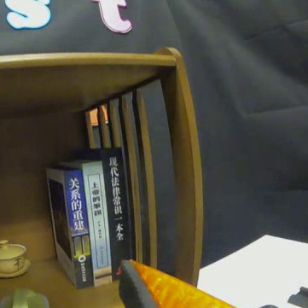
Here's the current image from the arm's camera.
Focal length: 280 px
Prompt: Distance of the surface at (257, 141) relative to the lidded tea cup seen at (7, 257), in millimeters?
Response: 1136 millimetres

Prompt: What's the camera's distance to the lidded tea cup seen at (7, 257), in millimeters?
Response: 453 millimetres

Prompt: How far away does the surface at (270, 274) sit from the point where this was shot, in millimeters?
Response: 665 millimetres

Prompt: How far is the surface at (121, 213) from me, looking through this camera, in millimeters?
Response: 478 millimetres

Prompt: Does the surface at (46, 119) appear closer to the camera than the surface at (206, 226) in this picture? True or false?
Response: true

Prompt: What's the 3D distance the surface at (205, 150) to the surface at (206, 226), in millimeters?
Response: 413 millimetres

Prompt: Say which is more distant from the camera: the surface at (107, 256) or the surface at (205, 150).
Response: the surface at (205, 150)

Prompt: Find the distance between the surface at (257, 141) and the camera. (Unit: millimeters)
Response: 1240 millimetres

